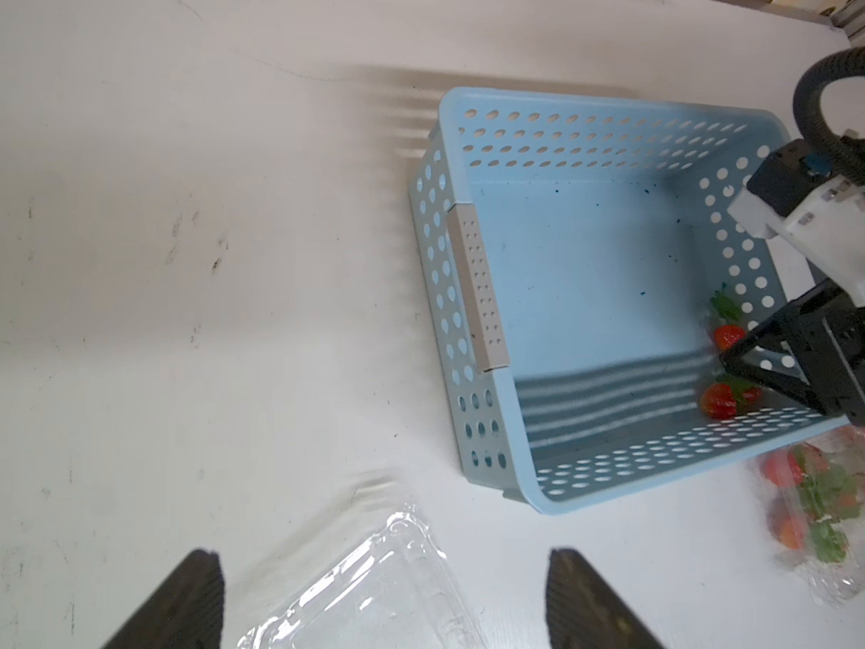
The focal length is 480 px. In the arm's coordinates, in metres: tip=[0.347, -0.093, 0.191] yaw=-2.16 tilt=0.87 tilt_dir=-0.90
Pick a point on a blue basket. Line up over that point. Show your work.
Blue basket: pixel (570, 195)
Going straight down, the gripper lands at: (271, 519)
Error right in the picture ≈ 0.213 m
Error up in the picture ≈ 0.217 m
Picture right, in the arm's axes = (cos(yaw), sin(yaw)) = (cos(-2.16), sin(-2.16)) = (-0.556, -0.831)
Picture up, in the arm's axes = (-sin(yaw), cos(yaw)) = (0.831, -0.556)
Move = error right × picture right + error up × picture up = 0.213 × (-0.556, -0.831) + 0.217 × (0.831, -0.556) = (0.062, -0.298) m
Goal = tip + move = (0.347, -0.093) + (0.062, -0.298) = (0.409, -0.391) m
Length of the move = √(0.062² + (-0.298)²) = 0.304 m
Already lined up (within 0.02 m)? 0.304 ≥ 0.02, so no
